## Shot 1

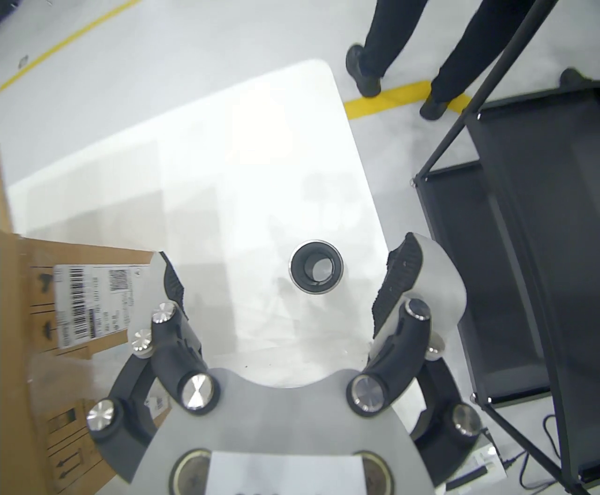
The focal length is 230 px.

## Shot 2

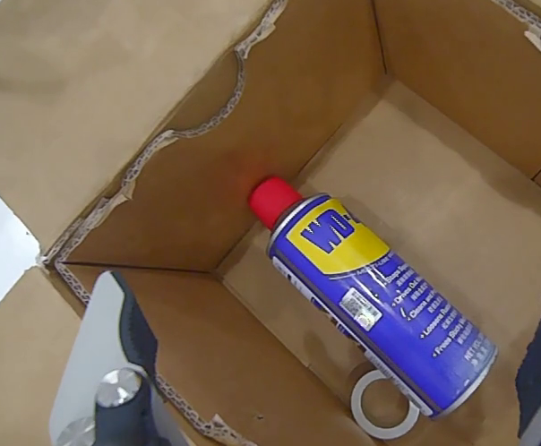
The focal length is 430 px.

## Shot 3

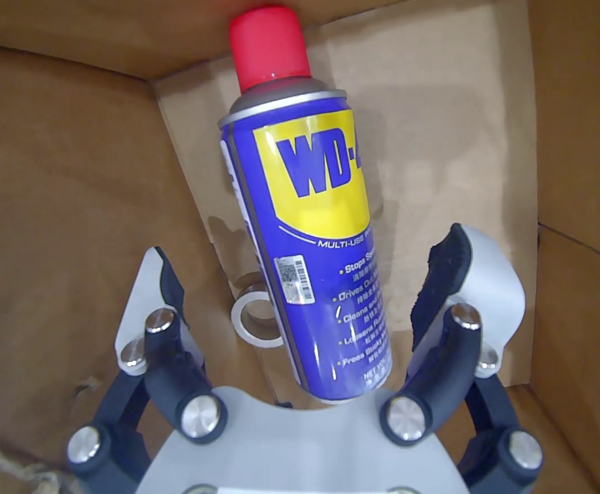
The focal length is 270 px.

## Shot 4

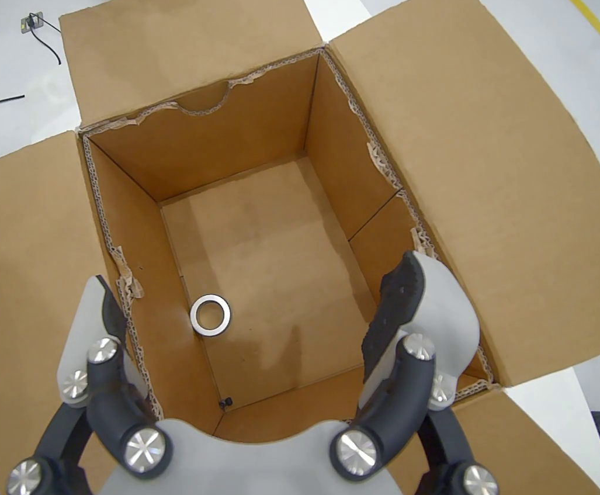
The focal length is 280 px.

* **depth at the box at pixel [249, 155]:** 35.2 centimetres
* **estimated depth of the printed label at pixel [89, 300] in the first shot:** 22.1 centimetres
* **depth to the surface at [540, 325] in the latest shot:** 18.8 centimetres
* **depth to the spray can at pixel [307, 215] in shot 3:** 11.5 centimetres
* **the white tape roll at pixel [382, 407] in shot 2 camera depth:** 30.1 centimetres
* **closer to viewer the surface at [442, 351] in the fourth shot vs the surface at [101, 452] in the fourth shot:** The surface at [442, 351] in the fourth shot
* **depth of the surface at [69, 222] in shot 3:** 10.6 centimetres
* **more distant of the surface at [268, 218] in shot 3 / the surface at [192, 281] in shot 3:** The surface at [192, 281] in shot 3
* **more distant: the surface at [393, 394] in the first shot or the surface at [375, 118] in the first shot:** The surface at [375, 118] in the first shot
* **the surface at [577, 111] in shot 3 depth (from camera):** 10.8 centimetres
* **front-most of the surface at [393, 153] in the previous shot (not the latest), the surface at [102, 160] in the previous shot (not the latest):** The surface at [102, 160] in the previous shot (not the latest)
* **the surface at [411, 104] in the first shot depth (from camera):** 92.0 centimetres
